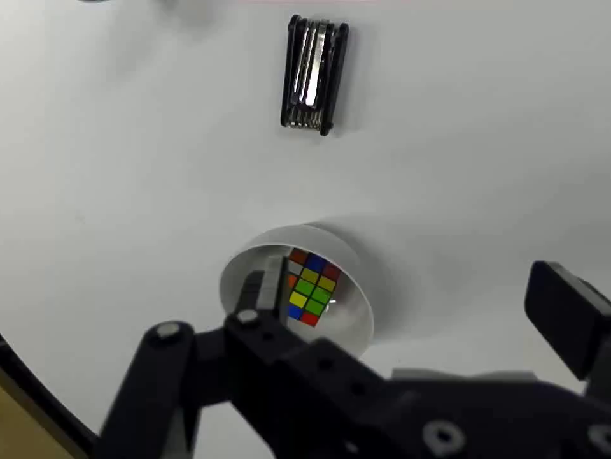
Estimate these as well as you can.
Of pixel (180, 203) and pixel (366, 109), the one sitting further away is pixel (180, 203).
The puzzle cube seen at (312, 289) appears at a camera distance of 16.4 inches.
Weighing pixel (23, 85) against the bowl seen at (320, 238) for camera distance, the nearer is the bowl seen at (320, 238).
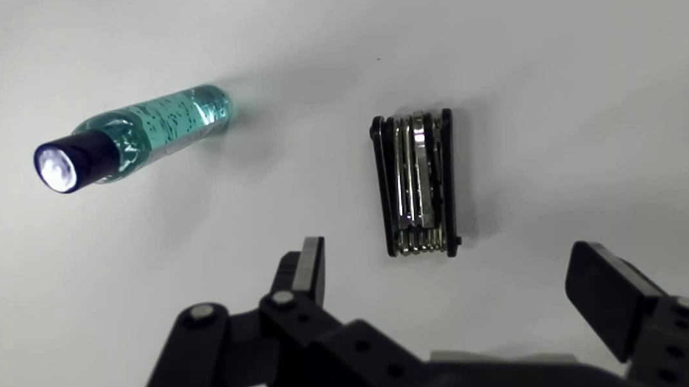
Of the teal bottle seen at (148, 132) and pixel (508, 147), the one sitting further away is pixel (508, 147).
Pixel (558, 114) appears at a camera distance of 9.7 inches.
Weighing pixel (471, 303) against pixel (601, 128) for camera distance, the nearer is pixel (601, 128).
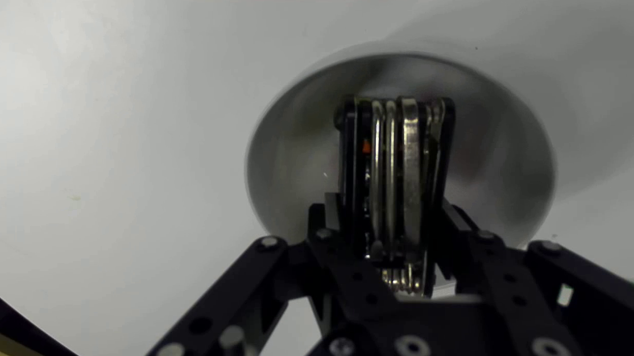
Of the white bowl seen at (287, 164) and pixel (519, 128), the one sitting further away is the white bowl seen at (287, 164).
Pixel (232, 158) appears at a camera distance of 11.3 inches.
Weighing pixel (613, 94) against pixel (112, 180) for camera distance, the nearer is pixel (613, 94).
